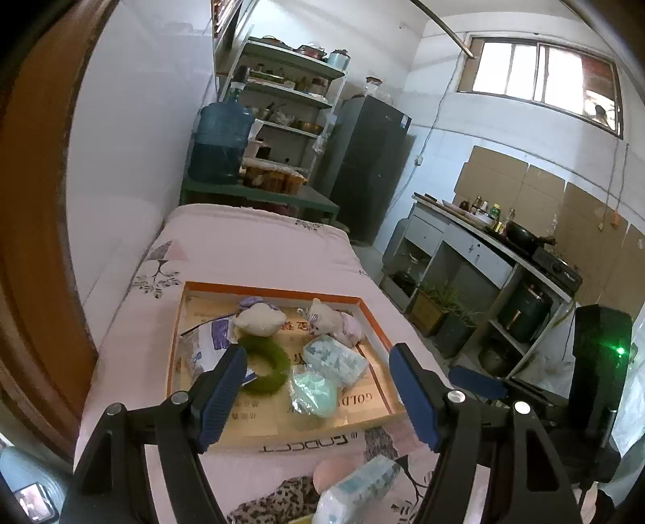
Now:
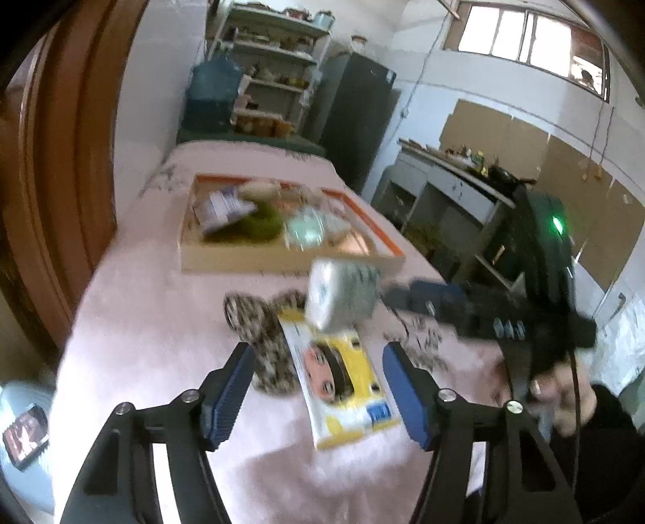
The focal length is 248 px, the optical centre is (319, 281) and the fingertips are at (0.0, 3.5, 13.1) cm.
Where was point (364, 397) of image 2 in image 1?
out of view
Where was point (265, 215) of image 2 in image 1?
[267, 358]
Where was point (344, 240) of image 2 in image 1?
[360, 378]
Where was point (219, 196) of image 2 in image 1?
[209, 333]
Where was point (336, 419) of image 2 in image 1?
out of view
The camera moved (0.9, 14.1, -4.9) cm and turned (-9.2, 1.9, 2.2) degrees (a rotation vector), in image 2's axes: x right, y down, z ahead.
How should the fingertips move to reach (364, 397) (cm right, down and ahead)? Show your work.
Match in image 1: out of view, so can't triangulate
Estimated depth ~ 17.2 cm
Right of the camera ~ 3.4 cm
Down from the camera ~ 8.8 cm
From the fingertips = (right, down, depth) - fingertips = (3.4, 8.8, 17.2) - (0.0, 3.5, 13.1) = (3.4, 5.3, 4.1) cm
Between the fingers? no
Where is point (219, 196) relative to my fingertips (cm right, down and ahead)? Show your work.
Match in image 1: (209, 333)
Lens distortion: too large to triangulate
Estimated depth ~ 28.6 cm
Right of the camera ~ -12.9 cm
Down from the camera ~ -10.9 cm
From the fingertips = (right, down, depth) - fingertips = (-12.9, -10.9, 28.6) - (0.0, 3.5, 13.1) = (-12.9, -14.4, 15.5) cm
Between the fingers? no
